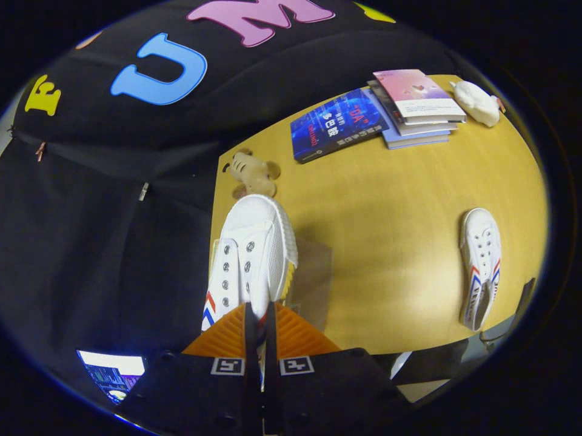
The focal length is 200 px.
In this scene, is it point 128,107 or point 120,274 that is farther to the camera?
point 120,274

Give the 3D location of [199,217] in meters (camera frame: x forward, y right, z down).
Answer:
(1.099, -0.542, -0.010)

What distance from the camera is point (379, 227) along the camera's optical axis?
37.5 cm

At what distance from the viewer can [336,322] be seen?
35.8 centimetres

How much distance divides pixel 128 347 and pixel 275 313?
3.599ft

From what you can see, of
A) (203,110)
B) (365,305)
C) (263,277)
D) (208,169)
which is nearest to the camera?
(263,277)

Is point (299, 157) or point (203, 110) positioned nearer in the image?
point (299, 157)

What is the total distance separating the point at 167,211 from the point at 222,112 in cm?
68.8

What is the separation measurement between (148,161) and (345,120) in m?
0.966

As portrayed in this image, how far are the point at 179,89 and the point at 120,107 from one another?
0.290 meters

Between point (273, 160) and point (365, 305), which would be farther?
point (273, 160)

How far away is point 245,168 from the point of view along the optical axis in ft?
1.889

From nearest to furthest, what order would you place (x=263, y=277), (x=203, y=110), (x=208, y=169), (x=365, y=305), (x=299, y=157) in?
(x=263, y=277) < (x=365, y=305) < (x=299, y=157) < (x=203, y=110) < (x=208, y=169)

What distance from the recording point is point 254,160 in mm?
585

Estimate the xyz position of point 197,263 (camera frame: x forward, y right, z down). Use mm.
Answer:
(999, -520, 291)

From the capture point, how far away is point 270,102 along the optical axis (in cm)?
60.8

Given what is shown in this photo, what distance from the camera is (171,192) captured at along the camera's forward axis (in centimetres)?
99.1

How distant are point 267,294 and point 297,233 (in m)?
0.355

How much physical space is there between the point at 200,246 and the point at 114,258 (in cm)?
51.3

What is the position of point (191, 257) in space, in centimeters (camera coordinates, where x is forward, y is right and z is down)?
(98.4, -54.8, 24.9)

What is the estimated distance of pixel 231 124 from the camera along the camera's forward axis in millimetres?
704

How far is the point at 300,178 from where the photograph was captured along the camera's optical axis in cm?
53.2

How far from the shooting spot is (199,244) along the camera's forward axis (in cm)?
104.4
